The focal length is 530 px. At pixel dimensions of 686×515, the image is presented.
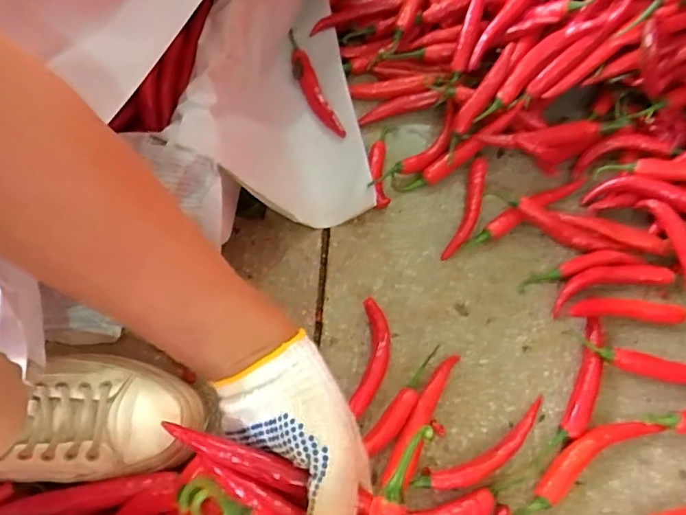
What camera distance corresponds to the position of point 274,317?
339 mm

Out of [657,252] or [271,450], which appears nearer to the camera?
[271,450]

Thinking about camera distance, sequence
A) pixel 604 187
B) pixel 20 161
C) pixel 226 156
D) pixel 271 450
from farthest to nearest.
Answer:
pixel 604 187
pixel 226 156
pixel 271 450
pixel 20 161

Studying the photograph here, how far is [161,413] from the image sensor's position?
1.487 ft

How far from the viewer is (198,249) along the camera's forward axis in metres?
0.306

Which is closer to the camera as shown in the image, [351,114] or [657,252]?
[657,252]

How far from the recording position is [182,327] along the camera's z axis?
308 mm

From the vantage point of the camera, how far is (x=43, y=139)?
0.243 m

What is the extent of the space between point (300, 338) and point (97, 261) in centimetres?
13.3

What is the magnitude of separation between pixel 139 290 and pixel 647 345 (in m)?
0.499

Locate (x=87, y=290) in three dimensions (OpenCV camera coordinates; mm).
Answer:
(-139, 18, 289)

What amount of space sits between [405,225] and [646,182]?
0.266 m

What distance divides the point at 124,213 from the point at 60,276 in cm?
5.3

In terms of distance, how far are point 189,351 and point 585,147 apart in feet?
1.718

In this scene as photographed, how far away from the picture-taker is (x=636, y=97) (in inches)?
25.75

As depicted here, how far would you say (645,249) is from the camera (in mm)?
579

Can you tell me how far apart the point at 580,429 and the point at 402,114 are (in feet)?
1.337

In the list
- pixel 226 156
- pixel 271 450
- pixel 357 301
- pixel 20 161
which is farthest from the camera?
pixel 357 301

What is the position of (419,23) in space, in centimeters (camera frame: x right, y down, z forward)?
(9.8, -30.0, 68.6)

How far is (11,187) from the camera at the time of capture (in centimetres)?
24.6

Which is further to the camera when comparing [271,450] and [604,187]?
[604,187]

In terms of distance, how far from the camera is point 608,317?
0.549 meters

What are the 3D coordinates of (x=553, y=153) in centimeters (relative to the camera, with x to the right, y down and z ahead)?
(24.6, -12.1, 62.3)
